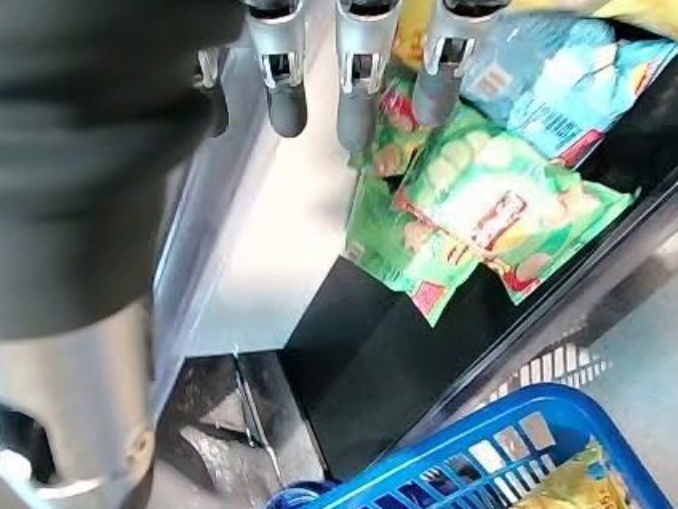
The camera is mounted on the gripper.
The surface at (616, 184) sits 53 cm from the camera.
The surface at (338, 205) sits 69 cm from the camera.
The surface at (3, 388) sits 8 cm from the camera.
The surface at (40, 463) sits 9 cm from the camera.
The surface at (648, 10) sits 41 cm from the camera.
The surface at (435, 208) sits 53 cm from the camera.
